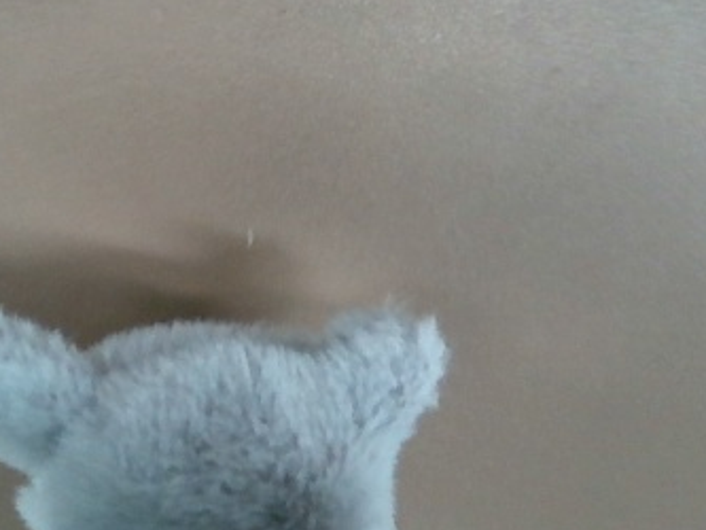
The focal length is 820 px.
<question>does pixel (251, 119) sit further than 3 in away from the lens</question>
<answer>Yes.</answer>
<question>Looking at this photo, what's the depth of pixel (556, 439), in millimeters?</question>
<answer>Around 232 mm.</answer>
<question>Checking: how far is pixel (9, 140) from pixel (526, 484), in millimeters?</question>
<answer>Around 164 mm.</answer>
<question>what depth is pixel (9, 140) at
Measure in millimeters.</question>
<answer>Around 163 mm.</answer>
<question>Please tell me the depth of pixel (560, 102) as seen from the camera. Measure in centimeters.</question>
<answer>Around 19.4 cm.</answer>
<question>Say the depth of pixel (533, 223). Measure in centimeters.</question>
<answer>Around 20.4 cm.</answer>
